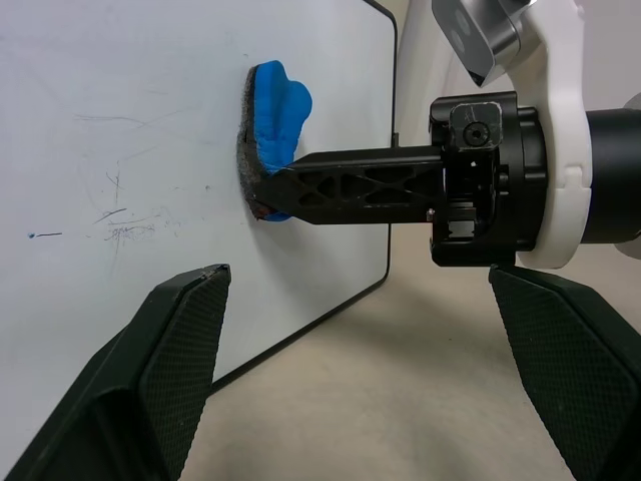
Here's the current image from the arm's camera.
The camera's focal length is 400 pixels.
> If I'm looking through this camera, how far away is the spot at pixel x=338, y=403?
7.4 inches
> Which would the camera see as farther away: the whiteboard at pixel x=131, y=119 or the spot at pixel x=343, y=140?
the spot at pixel x=343, y=140
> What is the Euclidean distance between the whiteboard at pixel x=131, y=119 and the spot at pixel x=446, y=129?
4.0 inches
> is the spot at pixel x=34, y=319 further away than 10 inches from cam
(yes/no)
no
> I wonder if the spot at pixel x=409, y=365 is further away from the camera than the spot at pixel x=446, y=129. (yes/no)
yes
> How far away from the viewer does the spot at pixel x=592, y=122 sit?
4.8 inches
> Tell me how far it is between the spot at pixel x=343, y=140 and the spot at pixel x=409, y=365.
5.3 inches
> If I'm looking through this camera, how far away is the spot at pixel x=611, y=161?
4.6 inches
